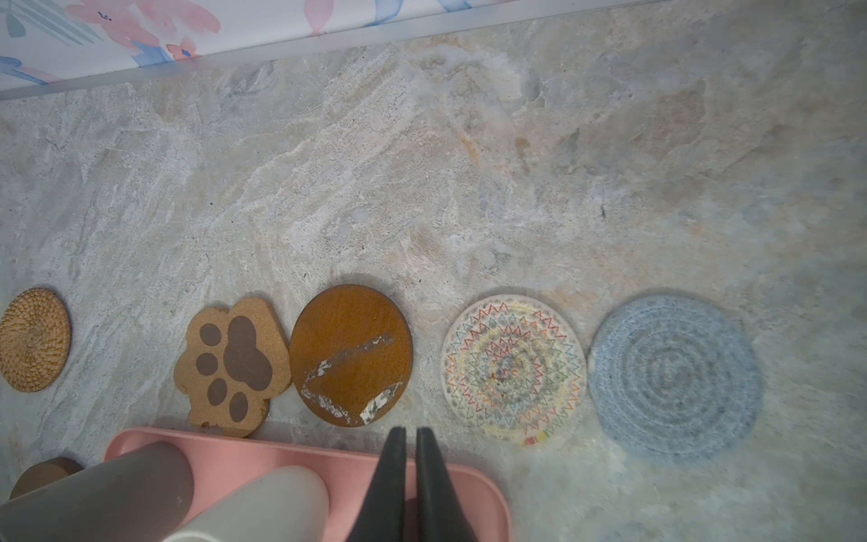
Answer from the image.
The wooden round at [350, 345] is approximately 11 cm in width.
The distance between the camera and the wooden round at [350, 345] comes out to 26 cm.
